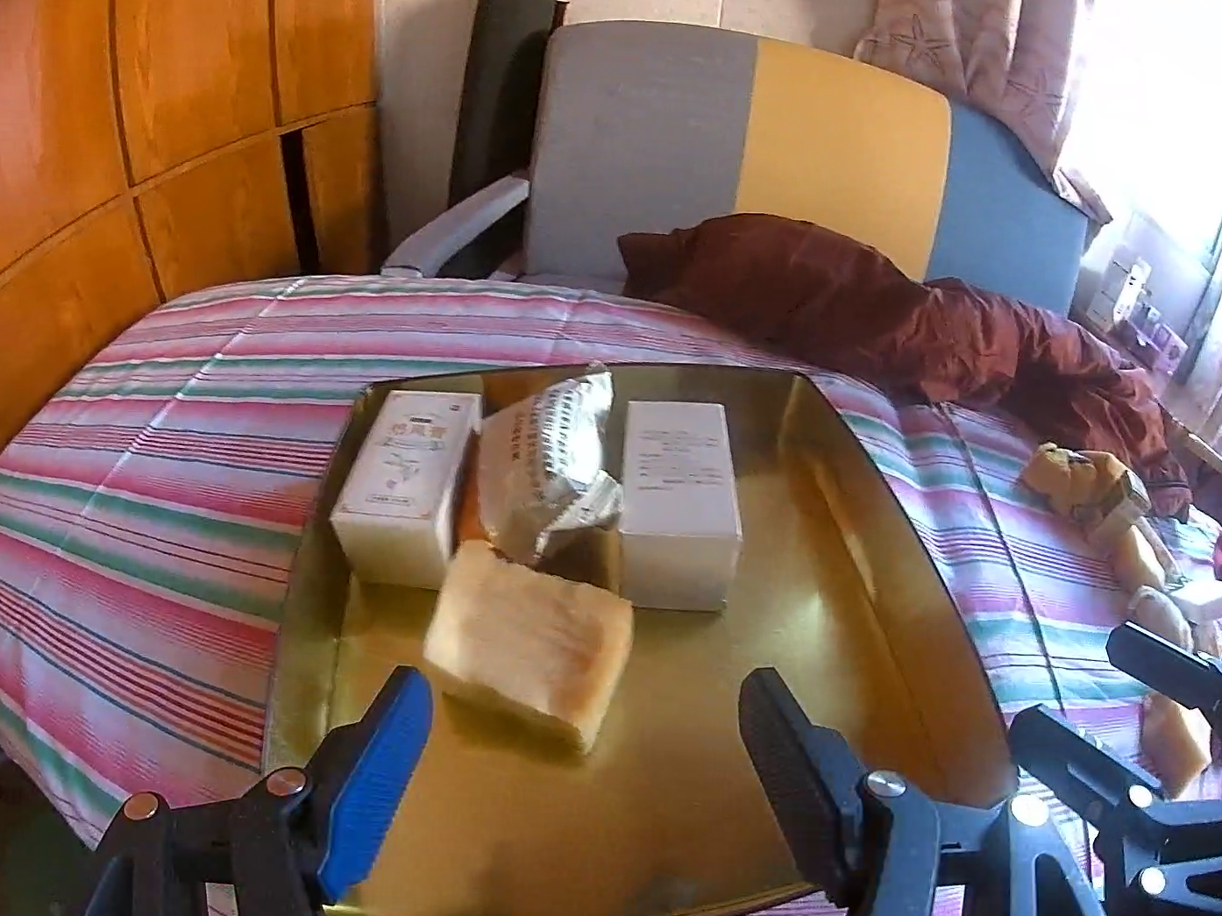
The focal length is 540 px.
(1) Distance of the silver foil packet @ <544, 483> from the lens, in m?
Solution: Depth: 0.22m.
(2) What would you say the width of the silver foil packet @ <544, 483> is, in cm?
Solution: It measures about 6cm.
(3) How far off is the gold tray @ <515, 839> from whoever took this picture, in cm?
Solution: That's 18cm.
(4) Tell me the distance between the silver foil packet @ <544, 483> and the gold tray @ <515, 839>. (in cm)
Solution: I'd say 14cm.
